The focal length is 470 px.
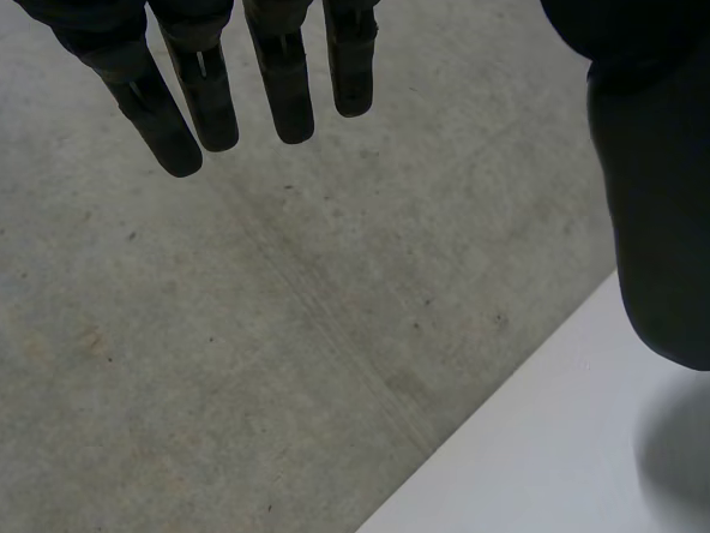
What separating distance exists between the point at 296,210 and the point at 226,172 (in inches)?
4.38

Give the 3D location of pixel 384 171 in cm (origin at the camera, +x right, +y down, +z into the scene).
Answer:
(4.5, -14.5, 72.0)

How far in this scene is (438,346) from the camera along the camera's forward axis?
2.258 feet

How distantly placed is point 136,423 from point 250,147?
39.7 cm

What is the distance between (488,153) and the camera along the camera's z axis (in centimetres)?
77.1

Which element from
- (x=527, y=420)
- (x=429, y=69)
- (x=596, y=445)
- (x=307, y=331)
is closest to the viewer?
(x=596, y=445)

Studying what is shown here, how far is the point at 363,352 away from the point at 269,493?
0.221 m

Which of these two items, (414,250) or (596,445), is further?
(414,250)

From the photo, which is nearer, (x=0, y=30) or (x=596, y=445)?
(x=596, y=445)

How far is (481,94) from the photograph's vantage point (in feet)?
2.588

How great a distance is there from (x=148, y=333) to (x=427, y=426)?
399 mm

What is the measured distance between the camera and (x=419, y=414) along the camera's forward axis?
66.2 cm

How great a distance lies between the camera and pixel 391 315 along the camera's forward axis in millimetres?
681

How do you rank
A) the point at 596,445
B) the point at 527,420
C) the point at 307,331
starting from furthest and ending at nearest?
the point at 307,331, the point at 527,420, the point at 596,445

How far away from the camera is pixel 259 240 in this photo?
0.657 m

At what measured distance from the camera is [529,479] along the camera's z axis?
0.475m

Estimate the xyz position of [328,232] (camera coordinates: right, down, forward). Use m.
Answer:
(-0.039, -0.049, 0.682)

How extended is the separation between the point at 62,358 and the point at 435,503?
484 millimetres

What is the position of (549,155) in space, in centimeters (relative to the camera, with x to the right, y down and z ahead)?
(33.2, -18.9, 79.8)

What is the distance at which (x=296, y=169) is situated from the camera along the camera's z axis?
68.8 cm

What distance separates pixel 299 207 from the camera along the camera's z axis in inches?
26.73

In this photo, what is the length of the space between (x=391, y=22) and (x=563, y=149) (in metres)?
0.359
